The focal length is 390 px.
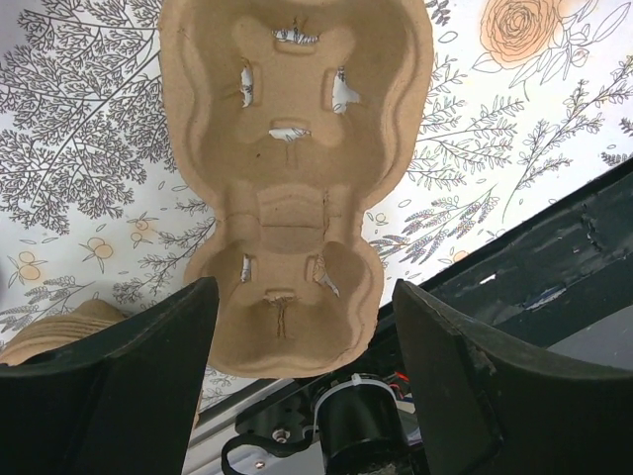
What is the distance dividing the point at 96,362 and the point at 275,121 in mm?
155

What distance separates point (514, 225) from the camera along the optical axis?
24.9cm

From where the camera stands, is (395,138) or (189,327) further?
(395,138)

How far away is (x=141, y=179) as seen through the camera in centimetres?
20.8

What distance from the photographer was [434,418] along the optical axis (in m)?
0.10

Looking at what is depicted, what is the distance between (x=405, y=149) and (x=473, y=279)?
0.15 metres

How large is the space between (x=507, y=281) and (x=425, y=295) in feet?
0.62

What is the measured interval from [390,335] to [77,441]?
25.1 cm

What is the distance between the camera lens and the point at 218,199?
172 millimetres

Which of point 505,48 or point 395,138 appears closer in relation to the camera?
point 395,138

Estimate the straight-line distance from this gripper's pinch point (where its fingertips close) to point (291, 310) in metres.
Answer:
0.11

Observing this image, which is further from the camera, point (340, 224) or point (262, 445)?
point (262, 445)

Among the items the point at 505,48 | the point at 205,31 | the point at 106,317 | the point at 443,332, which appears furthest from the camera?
the point at 106,317

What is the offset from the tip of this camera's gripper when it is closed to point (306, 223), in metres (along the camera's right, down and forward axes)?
(0.000, -0.026, 0.033)

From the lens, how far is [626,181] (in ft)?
0.81

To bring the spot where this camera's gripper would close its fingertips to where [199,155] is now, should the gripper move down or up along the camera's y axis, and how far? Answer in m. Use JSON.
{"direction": "up", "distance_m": 0.053}

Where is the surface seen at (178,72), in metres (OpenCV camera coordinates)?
(-0.048, -0.062, 0.142)

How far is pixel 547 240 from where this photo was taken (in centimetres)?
26.5

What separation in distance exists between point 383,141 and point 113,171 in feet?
0.46

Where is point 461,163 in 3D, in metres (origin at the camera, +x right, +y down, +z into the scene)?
(0.088, -0.045, 0.223)

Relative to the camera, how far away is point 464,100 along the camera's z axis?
0.20 metres

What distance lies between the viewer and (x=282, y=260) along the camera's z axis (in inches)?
9.54

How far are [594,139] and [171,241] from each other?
0.839 feet

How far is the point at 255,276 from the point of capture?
0.809ft

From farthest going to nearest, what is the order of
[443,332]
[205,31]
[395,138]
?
[395,138] → [205,31] → [443,332]

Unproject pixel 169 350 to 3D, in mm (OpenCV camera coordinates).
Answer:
(-36, 28, 100)

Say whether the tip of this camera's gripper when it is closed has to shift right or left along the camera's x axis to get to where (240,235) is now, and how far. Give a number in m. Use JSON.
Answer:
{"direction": "left", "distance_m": 0.032}
